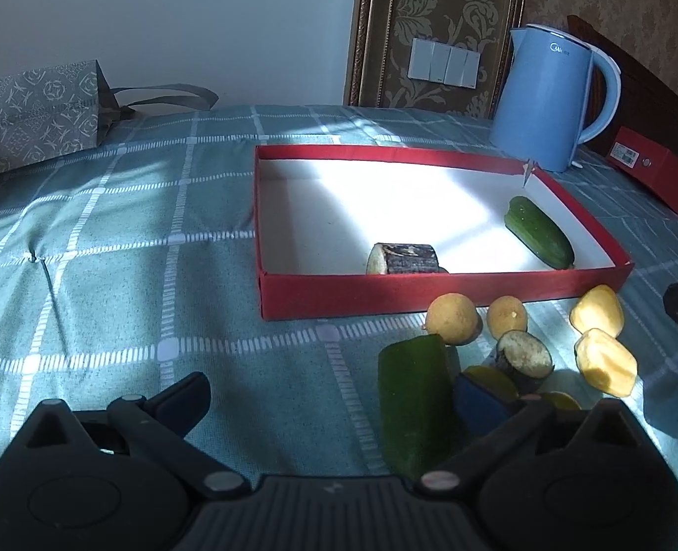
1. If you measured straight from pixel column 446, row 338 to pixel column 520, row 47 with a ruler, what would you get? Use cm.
52.7 cm
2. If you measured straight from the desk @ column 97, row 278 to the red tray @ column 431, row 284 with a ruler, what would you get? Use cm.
21.3 cm
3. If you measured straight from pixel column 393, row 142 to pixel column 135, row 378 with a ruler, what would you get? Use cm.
42.0 cm
